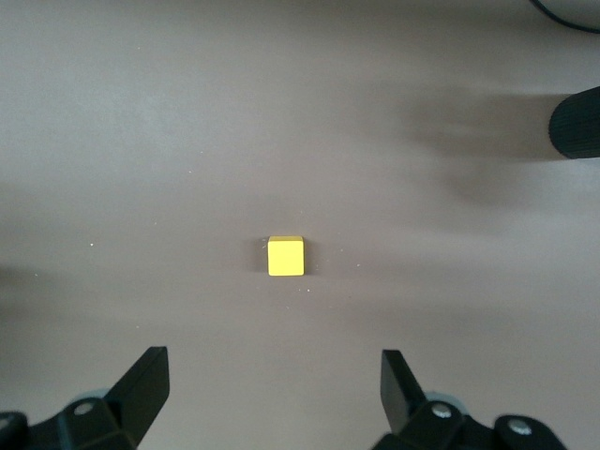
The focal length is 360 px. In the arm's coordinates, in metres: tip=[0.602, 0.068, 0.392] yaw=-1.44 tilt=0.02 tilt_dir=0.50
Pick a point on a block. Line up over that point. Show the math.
Block: at (286, 256)
Spot straight below the gripper: (293, 243)
Offset right in the picture ≈ -0.010 m
Offset up in the picture ≈ -0.017 m
Picture right, in the arm's axes = (cos(yaw), sin(yaw)) = (cos(-1.44), sin(-1.44)) = (0.130, -0.991)
Picture up, in the arm's axes = (-sin(yaw), cos(yaw)) = (0.991, 0.130)
Move = offset right × picture right + offset up × picture up = -0.010 × (0.130, -0.991) + (-0.017) × (0.991, 0.130) = (-0.018, 0.008) m
Target = tip + move = (0.602, 0.068) + (-0.018, 0.008) = (0.584, 0.076) m
Length of the move = √((-0.018)² + 0.008²) = 0.01970 m
Lined up already (within 0.02 m)? 0.01970 < 0.02, so yes
